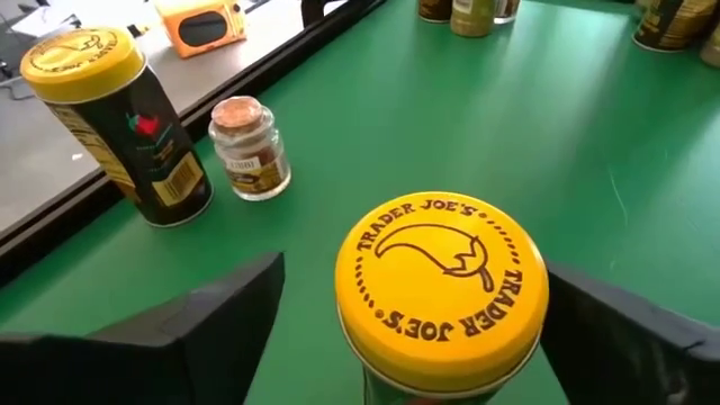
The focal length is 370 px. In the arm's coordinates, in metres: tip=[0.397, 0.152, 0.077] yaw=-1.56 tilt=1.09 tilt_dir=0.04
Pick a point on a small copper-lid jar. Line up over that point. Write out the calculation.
Small copper-lid jar: at (250, 146)
Where the gripper would land: (397, 269)
Gap right in the picture ~ -0.080 m
Gap up in the picture ~ 0.111 m
Picture right, in the arm's axes = (cos(yaw), sin(yaw)) = (cos(-1.56), sin(-1.56)) = (0.011, -1.000)
Picture up, in the arm's axes = (-sin(yaw), cos(yaw)) = (1.000, 0.011)
Move = gap right * picture right + gap up * picture up = -0.080 * (0.011, -1.000) + 0.111 * (1.000, 0.011) = (0.110, 0.081) m
New position = tip + move = (0.397, 0.152) + (0.110, 0.081) = (0.507, 0.233) m
Distance to move = sqrt(0.110**2 + 0.081**2) = 0.137 m
Lined up already (within 0.02 m)? 0.137 >= 0.02, so no
